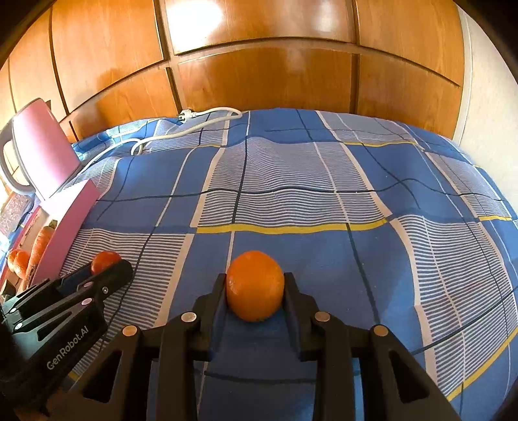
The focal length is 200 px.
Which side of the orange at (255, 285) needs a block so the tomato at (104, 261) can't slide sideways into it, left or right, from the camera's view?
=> Left
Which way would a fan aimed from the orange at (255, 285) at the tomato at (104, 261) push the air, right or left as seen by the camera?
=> Left
